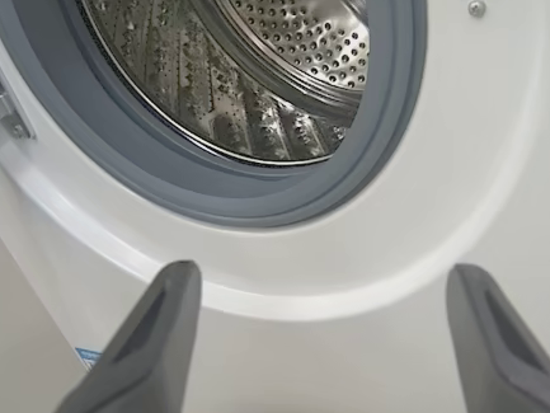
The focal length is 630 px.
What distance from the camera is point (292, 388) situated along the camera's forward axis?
563mm

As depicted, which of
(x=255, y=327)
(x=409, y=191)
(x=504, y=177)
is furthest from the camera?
(x=255, y=327)

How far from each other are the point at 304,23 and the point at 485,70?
1.526 ft

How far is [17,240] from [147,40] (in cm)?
28.0

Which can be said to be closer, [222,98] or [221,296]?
[221,296]

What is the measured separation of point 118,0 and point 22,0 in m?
0.248

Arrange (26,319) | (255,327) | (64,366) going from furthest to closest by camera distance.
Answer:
(26,319), (64,366), (255,327)

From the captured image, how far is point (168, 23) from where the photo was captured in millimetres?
782

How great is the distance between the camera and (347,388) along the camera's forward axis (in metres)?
0.526

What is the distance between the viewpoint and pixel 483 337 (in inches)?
3.36

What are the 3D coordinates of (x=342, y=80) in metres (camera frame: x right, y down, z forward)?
(0.084, -0.160, 0.800)

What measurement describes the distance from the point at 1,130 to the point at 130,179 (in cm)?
12.4

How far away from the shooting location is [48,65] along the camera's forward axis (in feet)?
1.673

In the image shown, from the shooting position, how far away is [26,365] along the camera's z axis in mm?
972

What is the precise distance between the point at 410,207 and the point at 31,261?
40.8 centimetres

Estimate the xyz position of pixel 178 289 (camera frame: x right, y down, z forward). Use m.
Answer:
(-0.016, 0.013, 0.101)

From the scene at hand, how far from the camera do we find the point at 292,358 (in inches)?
21.14

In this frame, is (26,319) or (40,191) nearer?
(40,191)

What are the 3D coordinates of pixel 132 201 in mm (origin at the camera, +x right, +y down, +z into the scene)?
(-123, -5, 547)

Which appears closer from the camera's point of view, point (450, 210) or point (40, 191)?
point (450, 210)

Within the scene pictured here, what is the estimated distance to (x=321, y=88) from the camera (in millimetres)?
806

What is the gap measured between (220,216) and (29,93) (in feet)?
0.618

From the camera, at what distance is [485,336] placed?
85 mm
